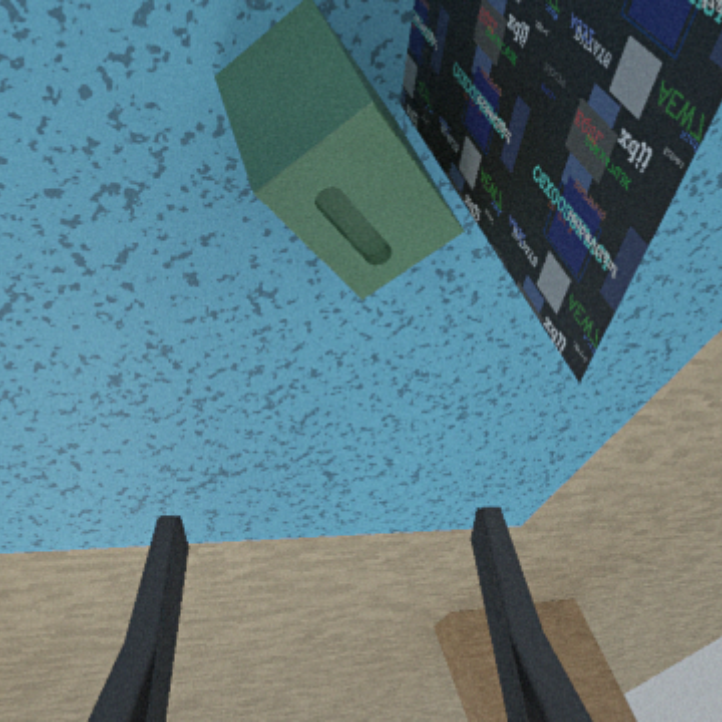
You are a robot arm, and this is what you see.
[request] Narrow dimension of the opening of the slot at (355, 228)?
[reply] 1 centimeter
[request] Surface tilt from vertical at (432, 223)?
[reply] 90 degrees
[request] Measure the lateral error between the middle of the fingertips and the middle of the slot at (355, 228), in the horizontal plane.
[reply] 4 centimeters
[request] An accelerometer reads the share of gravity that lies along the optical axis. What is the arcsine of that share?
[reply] 38 degrees
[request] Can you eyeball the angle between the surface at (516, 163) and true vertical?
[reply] 0 degrees
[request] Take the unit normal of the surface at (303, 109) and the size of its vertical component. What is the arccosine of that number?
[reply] 90 degrees
